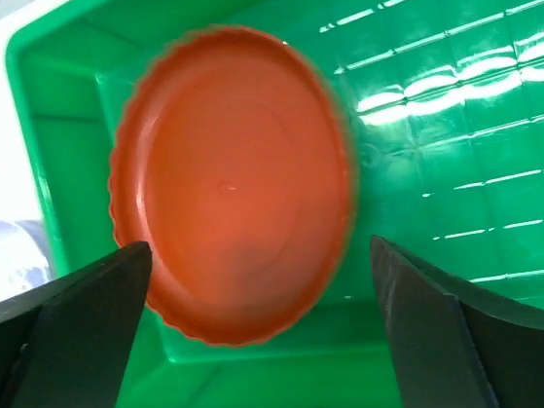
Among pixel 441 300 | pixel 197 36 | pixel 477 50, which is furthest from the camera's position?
pixel 197 36

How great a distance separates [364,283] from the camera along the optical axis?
0.221 meters

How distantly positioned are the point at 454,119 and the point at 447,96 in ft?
0.040

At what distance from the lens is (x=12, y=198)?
12.83 inches

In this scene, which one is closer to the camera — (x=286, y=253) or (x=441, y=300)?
(x=441, y=300)

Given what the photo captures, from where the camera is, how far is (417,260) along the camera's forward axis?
0.115m

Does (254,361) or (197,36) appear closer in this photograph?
(197,36)

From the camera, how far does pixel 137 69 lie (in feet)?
0.848

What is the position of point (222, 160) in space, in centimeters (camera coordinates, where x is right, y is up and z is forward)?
(-3.0, 2.6, 23.1)

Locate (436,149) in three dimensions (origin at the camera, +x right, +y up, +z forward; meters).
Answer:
(0.085, 0.028, 0.198)

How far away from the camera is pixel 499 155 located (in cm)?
18.8

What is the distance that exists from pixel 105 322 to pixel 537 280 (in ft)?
0.642

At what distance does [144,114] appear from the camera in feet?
0.794

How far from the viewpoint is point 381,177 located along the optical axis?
0.688 feet

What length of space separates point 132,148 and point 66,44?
71 millimetres

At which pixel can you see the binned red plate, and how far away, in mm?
(233,185), 231 mm

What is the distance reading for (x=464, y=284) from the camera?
9.5 cm

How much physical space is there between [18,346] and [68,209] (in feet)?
0.594
